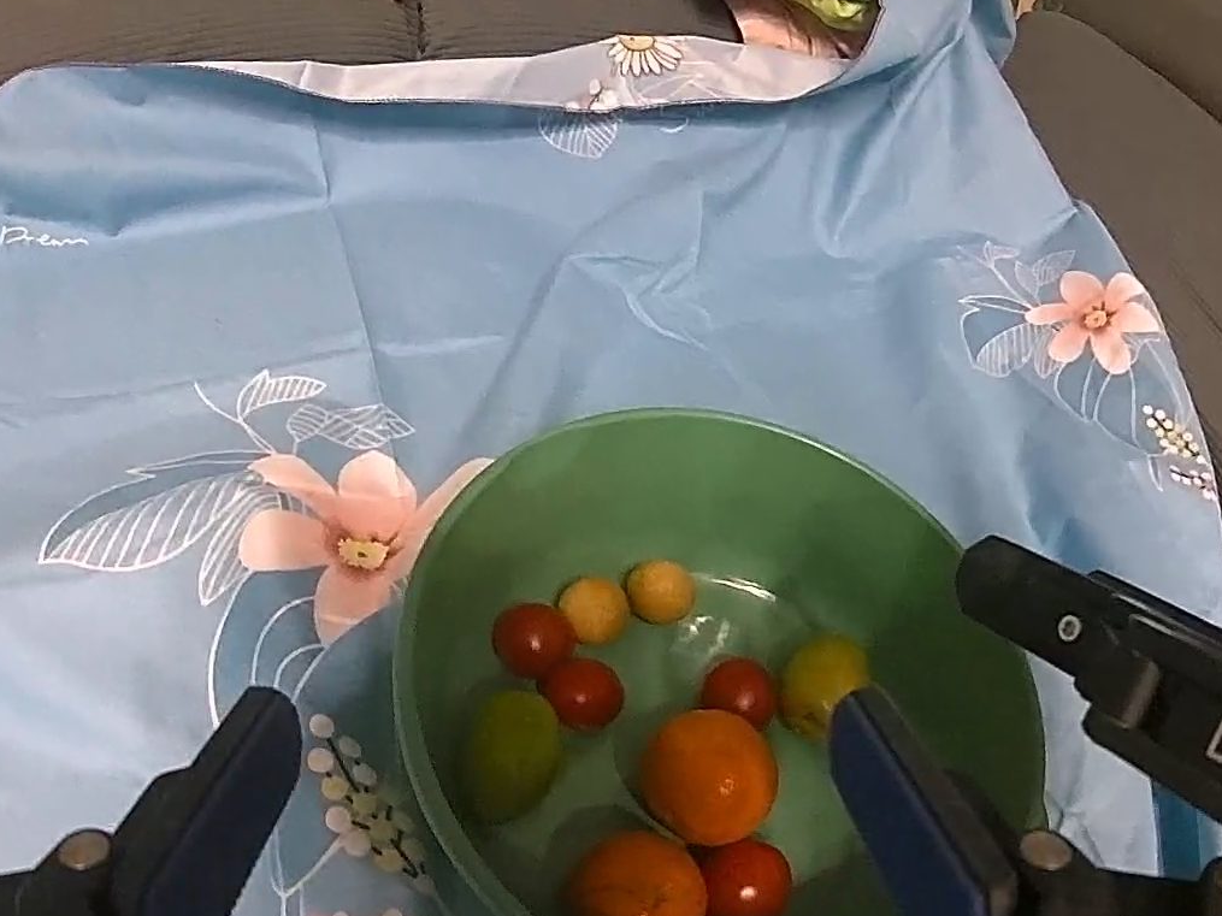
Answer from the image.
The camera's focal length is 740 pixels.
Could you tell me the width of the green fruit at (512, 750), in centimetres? About 3.2 cm, judging by the image.
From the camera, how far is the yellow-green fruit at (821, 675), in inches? The depth is 9.9 in.
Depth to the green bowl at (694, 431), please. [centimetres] Estimated at 26.3 cm.
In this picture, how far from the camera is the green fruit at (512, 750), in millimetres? Around 215 mm.
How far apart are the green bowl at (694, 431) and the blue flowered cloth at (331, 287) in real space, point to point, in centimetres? Roughly 23.7 cm in a straight line.
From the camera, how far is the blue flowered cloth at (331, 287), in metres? It's about 0.386 m away.
